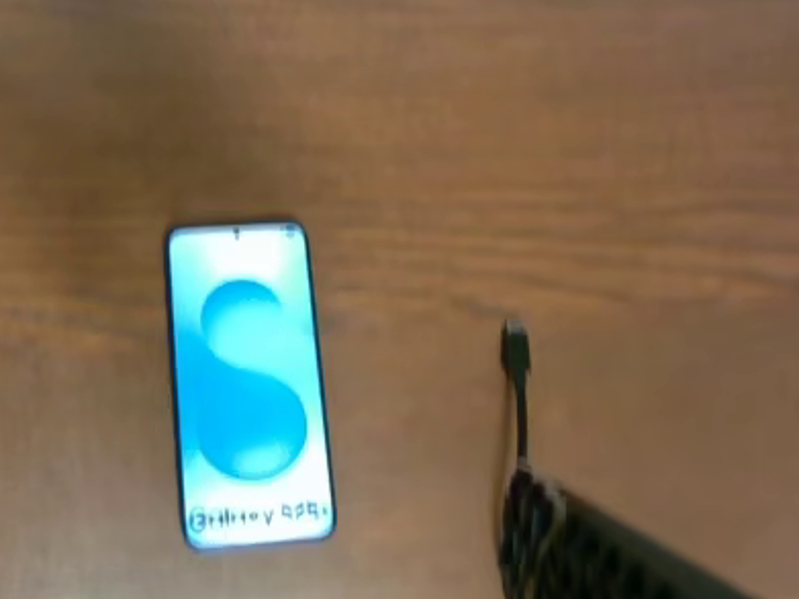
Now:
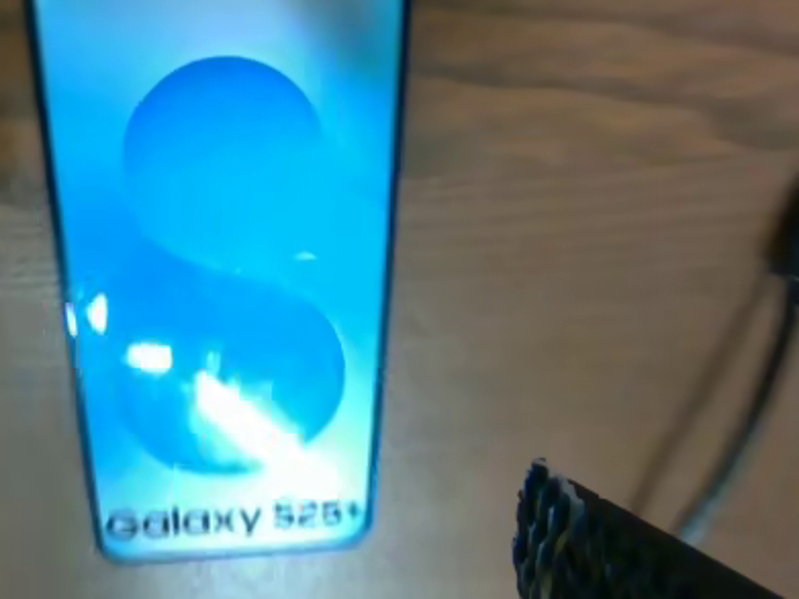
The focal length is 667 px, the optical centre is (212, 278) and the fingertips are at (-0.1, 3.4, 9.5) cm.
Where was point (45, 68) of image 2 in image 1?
[172, 287]
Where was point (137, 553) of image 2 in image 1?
[206, 539]
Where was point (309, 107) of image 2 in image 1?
[276, 299]
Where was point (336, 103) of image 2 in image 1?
[287, 298]
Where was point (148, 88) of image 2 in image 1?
[210, 293]
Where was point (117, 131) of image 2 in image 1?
[198, 311]
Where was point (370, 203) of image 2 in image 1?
[307, 341]
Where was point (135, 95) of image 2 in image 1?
[205, 295]
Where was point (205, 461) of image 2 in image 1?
[242, 476]
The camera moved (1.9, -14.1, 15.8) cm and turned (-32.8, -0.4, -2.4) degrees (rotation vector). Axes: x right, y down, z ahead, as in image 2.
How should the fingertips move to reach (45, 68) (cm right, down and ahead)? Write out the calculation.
In image 1: (172, 287)
Lens distortion: small
Corrected for the turn = (172, 287) rotated by (32.8, 0.4, 2.4) degrees = (179, -141)
Disparity in y = -141 − 68 = -209 px
Pixels from centre = -141 − 278 = -419 px
Depth = (focal length × move down − pixels from centre × move ahead) / disparity = (667 × (-14.1) − (-419) × 15.8) / (-209) = (-9404.7 − (-6620.2)) / (-209) = -2784.5 / (-209) = 13.3 cm
Right of the camera = (x − centre x) × depth / focal length = (45 − 212) × 13.3 / 667 = -3.3 cm
Down from the camera = (y − centre y) × depth / focal length = (68 − 278) × 13.3 / 667 = -4.2 cm
From the fingertips = (right, down, depth) − fingertips = (-3.3, -4.2, 13.3) − (-0.1, 3.4, 9.5) = (-3.2, -7.6, 3.8) cm
Between the fingers? no
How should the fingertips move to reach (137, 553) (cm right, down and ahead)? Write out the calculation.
In image 1: (206, 539)
Lens distortion: small
Corrected for the turn = (206, 539) rotated by (32.8, 0.4, 2.4) degrees = (209, 143)
Disparity in y = 143 − 553 = -410 px
Pixels from centre = 143 − 278 = -135 px
Depth = (focal length × move down − pixels from centre × move ahead) / disparity = (667 × (-14.1) − (-135) × 15.8) / (-410) = (-9404.7 − (-2133)) / (-410) = -7271.7 / (-410) = 17.7 cm
Right of the camera = (x − centre x) × depth / focal length = (137 − 212) × 17.7 / 667 = -2.0 cm
Down from the camera = (y − centre y) × depth / focal length = (553 − 278) × 17.7 / 667 = 7.3 cm
From the fingertips = (right, down, depth) − fingertips = (-2.0, 7.3, 17.7) − (-0.1, 3.4, 9.5) = (-1.9, 3.9, 8.2) cm
Between the fingers? no
